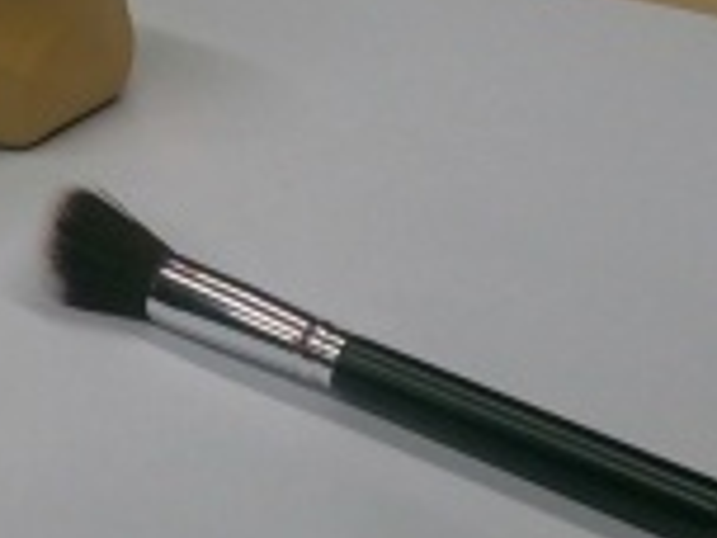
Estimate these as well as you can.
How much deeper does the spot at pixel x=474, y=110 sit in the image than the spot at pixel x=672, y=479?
From the viewpoint, the spot at pixel x=474, y=110 is farther than the spot at pixel x=672, y=479 by approximately 135 mm.
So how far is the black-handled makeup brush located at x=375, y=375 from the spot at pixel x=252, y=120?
Measured in 3D, the distance from the black-handled makeup brush located at x=375, y=375 to the spot at pixel x=252, y=120 is 130 mm.
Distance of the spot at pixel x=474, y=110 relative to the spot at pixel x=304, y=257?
The 3D distance between the spot at pixel x=304, y=257 and the spot at pixel x=474, y=110 comes to 93 mm.
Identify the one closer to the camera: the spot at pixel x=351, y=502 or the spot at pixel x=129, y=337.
Weighing the spot at pixel x=351, y=502 against the spot at pixel x=129, y=337 for camera distance, the nearer is the spot at pixel x=351, y=502.
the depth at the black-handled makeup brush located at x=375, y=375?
The black-handled makeup brush located at x=375, y=375 sits 199 mm from the camera.
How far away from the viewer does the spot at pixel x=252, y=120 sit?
By my estimate, the spot at pixel x=252, y=120 is 307 mm from the camera.
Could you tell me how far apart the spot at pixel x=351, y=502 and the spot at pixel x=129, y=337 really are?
In the real scene, the spot at pixel x=351, y=502 and the spot at pixel x=129, y=337 are separated by 64 mm, point to point.
